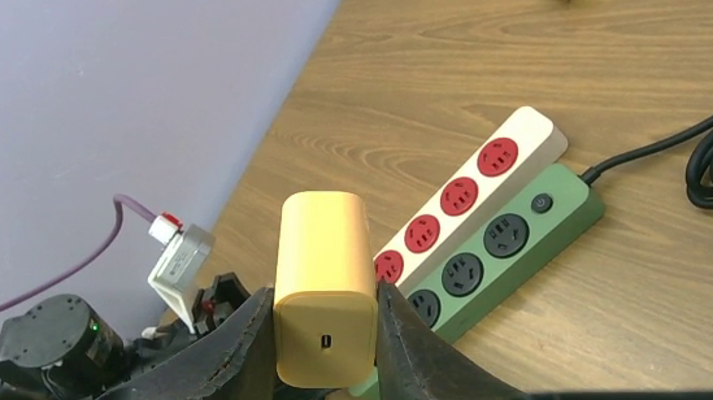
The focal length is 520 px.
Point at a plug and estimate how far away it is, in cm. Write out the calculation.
Position in the image: (325, 285)
Edges: (274, 289), (374, 289)
Apparent span = 374 − 274 = 100 px
Real span ≈ 2.5 cm
Distance = focal length × real span / apparent span = 520 × 2.5 / 100 = 13.0 cm
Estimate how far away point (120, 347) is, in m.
0.379
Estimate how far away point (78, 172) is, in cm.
72.1
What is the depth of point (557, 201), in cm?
36.7
